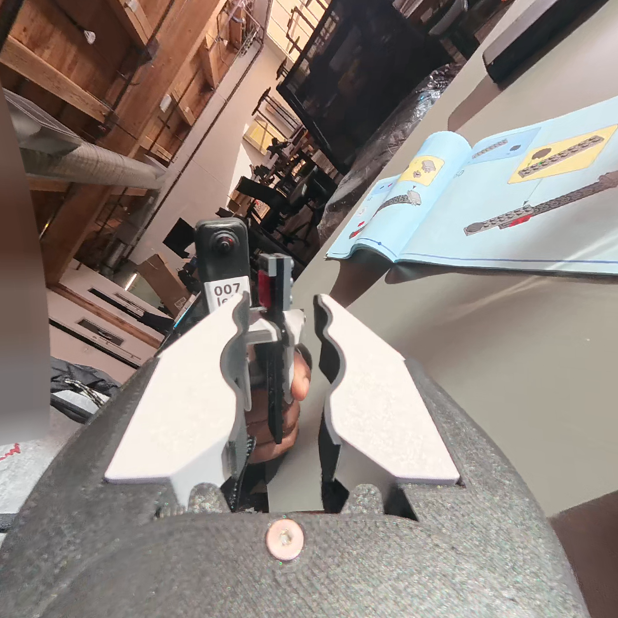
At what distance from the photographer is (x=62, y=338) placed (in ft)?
14.568

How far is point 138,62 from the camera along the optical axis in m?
4.244

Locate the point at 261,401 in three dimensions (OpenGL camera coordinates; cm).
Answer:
(-3.4, -6.5, -21.0)

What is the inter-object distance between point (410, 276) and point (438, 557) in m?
0.243

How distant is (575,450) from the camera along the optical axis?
0.402ft

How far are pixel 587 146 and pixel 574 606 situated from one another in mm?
247

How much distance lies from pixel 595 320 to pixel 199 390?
0.166 m

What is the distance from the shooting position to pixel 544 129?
0.248 metres

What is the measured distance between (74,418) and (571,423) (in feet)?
1.109

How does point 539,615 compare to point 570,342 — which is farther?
point 570,342

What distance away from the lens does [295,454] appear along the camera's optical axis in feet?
0.823

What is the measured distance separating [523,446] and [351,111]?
1.345 metres

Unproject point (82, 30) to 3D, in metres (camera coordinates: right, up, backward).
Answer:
(-2.608, 3.149, -3.543)

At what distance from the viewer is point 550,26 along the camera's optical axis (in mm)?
313

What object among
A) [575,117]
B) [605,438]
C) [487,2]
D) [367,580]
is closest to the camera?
[367,580]

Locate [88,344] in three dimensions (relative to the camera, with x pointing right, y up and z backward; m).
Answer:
(-3.531, -0.594, -4.682)

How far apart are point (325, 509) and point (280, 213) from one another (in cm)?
381.8

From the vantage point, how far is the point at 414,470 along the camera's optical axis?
6.6 centimetres

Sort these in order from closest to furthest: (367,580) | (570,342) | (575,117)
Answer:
1. (367,580)
2. (570,342)
3. (575,117)

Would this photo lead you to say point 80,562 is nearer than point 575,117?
Yes

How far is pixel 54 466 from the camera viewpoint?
0.058m

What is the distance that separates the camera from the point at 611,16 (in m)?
0.269
